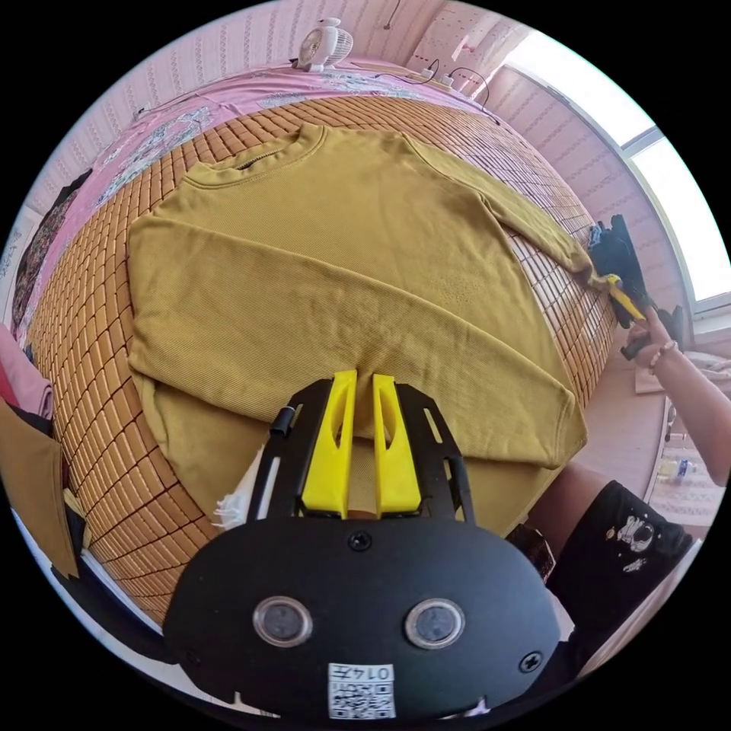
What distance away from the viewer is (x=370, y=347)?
0.547ft

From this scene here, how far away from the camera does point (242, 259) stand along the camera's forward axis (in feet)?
0.509

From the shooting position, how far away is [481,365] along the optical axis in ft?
0.612

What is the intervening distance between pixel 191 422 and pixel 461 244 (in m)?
0.309

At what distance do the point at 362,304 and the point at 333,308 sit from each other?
2.3 cm

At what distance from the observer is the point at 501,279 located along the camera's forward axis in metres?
0.204

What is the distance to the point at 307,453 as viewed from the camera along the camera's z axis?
74mm

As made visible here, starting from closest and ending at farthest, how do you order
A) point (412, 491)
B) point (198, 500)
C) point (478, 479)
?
point (412, 491), point (198, 500), point (478, 479)

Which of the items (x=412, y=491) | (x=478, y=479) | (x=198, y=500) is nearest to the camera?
(x=412, y=491)

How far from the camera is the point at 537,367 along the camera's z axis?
0.202 m

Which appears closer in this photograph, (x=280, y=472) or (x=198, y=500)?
(x=280, y=472)

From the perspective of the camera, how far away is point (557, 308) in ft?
0.800

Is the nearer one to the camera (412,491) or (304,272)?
(412,491)

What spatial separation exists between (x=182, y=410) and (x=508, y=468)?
1.055ft

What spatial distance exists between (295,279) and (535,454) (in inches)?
12.20

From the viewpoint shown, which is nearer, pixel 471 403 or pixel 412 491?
pixel 412 491

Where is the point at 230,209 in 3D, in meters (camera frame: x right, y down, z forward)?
(-0.143, -0.169, 0.155)

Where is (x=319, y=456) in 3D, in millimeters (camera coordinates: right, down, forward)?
(-18, 31, 74)

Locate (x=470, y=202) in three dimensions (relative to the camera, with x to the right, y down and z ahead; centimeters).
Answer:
(12.8, -21.4, 19.9)

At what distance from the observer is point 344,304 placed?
16.9 cm

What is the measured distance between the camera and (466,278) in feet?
0.639

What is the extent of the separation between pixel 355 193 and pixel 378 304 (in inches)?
5.56

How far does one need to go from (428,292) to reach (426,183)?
6.47 inches
